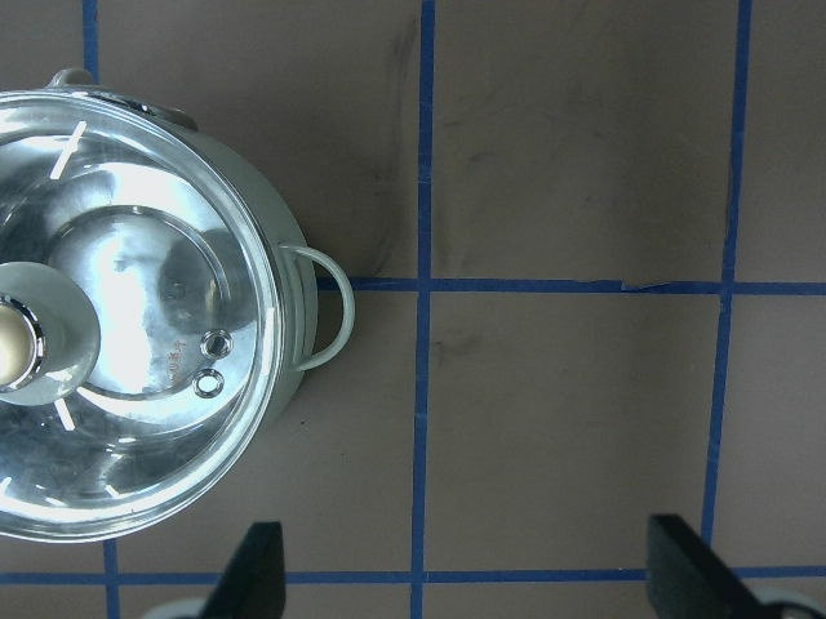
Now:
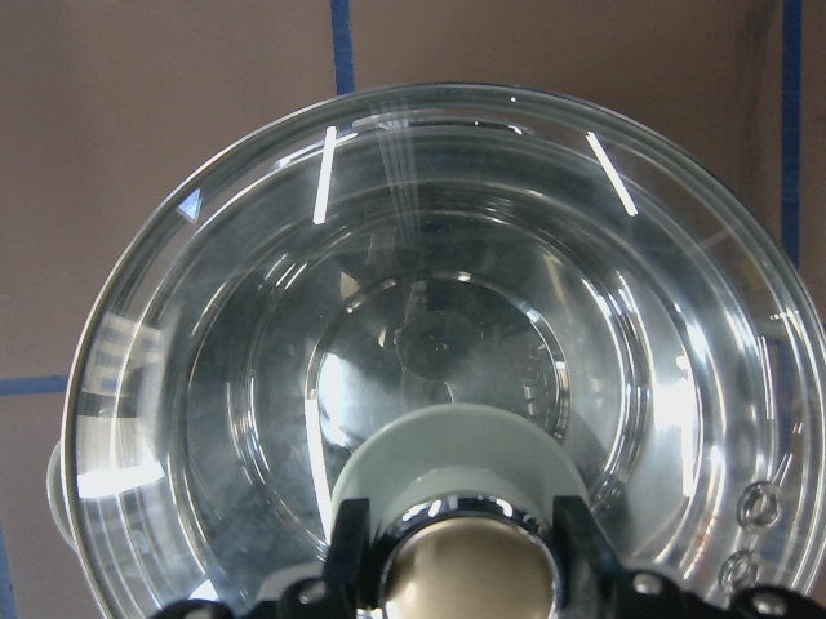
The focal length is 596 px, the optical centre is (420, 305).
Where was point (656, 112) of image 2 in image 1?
[324, 109]
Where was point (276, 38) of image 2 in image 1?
[38, 26]
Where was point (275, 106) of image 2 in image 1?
[35, 78]
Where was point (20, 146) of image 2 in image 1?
out of view
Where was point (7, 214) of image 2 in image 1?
out of view
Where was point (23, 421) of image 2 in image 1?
out of view
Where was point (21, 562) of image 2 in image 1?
out of view
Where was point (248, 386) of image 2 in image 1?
out of view
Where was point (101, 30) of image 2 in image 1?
out of view
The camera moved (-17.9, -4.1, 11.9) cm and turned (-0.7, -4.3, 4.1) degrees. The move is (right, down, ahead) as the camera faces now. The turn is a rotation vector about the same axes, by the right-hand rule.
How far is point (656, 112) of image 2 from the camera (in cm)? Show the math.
Same point in image 1: (324, 109)
Lens distortion: small
Without the rotation = (324, 109) rotated by (0.7, 4.3, -4.1) degrees = (355, 109)
Disparity in x = 355 − 656 = -301 px
Pixels from centre = 355 − 420 = -65 px
Depth = (focal length × move right − pixels from centre × move ahead) / disparity = (596 × (-17.9) − (-65) × 11.9) / (-301) = (-10668.4 − (-773.5)) / (-301) = -9894.9 / (-301) = 32.9 cm
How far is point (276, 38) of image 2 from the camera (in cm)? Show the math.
Same point in image 1: (38, 26)
Lens distortion: small
Without the rotation = (38, 26) rotated by (0.7, 4.3, -4.1) degrees = (78, 55)
Disparity in x = 78 − 276 = -198 px
Pixels from centre = 78 − 420 = -342 px
Depth = (focal length × move right − pixels from centre × move ahead) / disparity = (596 × (-17.9) − (-342) × 11.9) / (-198) = (-10668.4 − (-4069.8)) / (-198) = -6598.6 / (-198) = 33.3 cm
